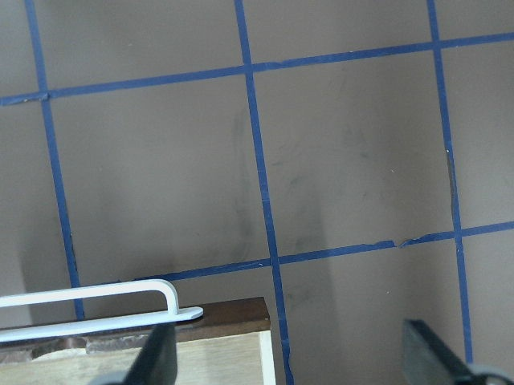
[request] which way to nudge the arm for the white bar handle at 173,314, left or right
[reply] Left.
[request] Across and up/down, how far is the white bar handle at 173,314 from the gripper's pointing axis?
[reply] 8.3 centimeters left and 5.7 centimeters down.
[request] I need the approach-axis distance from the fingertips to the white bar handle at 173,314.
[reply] 14.6 centimeters.
